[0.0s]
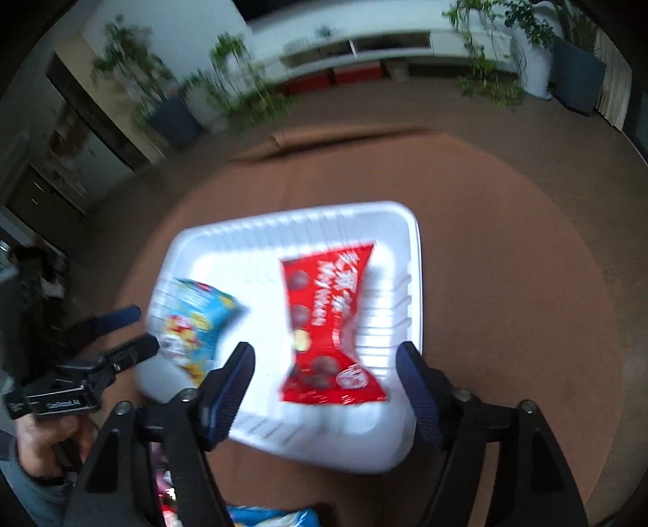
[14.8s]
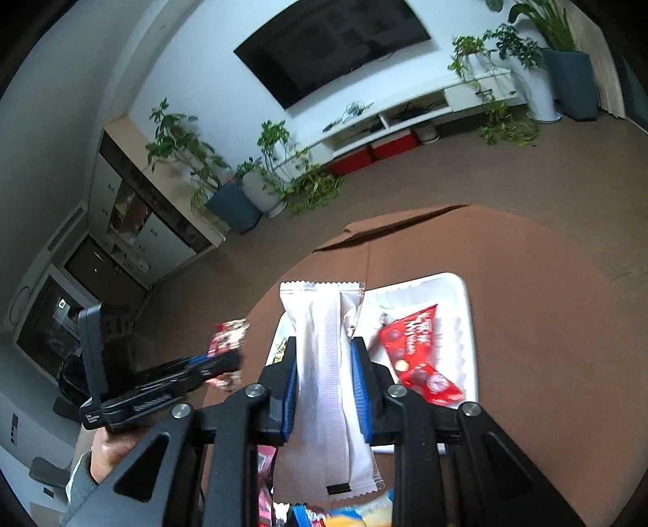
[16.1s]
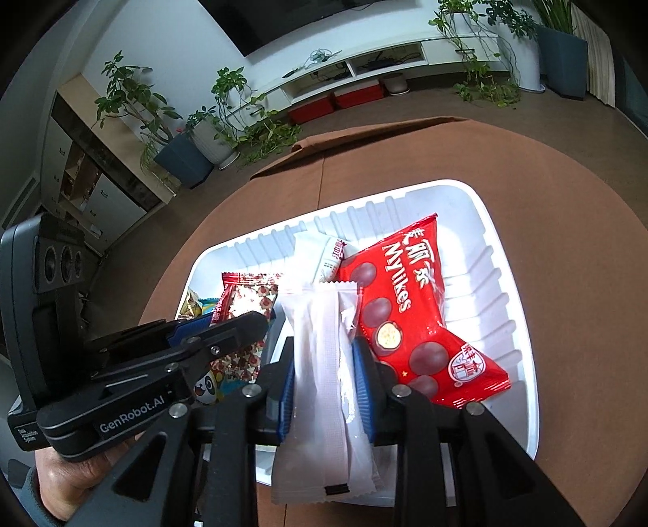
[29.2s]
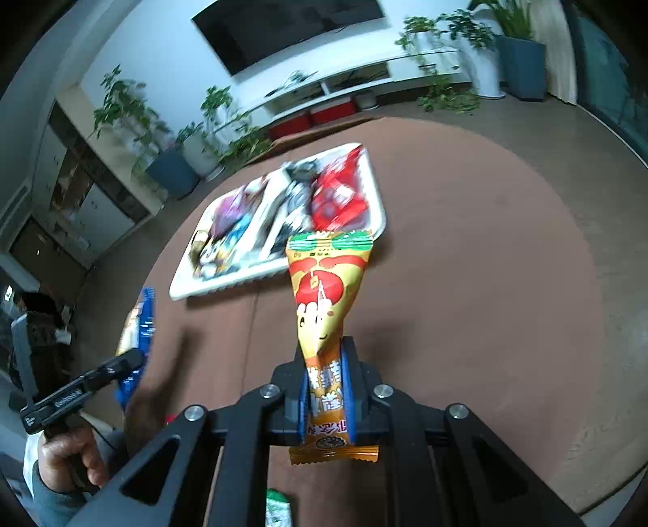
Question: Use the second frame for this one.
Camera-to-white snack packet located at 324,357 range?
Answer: 4.1 inches

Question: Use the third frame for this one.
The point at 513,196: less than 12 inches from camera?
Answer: yes

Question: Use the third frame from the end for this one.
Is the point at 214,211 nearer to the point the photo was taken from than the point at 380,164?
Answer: no

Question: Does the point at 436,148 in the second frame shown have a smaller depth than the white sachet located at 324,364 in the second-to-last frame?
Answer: no

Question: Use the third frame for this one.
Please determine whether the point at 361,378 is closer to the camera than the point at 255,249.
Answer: yes

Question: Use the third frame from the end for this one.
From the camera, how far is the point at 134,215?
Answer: 110.5 inches

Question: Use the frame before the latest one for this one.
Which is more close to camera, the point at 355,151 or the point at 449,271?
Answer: the point at 449,271

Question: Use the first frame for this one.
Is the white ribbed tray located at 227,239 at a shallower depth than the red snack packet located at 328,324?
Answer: no

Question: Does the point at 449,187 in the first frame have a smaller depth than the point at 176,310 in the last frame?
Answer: yes

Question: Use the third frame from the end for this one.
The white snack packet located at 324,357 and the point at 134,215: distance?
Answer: 159.7 inches

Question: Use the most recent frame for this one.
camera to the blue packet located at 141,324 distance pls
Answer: 6.8 inches

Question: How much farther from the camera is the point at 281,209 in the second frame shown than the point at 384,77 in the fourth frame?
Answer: 38.2 inches

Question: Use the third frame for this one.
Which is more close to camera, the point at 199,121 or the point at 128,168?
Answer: the point at 199,121

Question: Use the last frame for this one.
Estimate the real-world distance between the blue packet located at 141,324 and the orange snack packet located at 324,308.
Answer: 7.1 inches

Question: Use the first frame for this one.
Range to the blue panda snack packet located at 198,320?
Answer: 8.4 inches

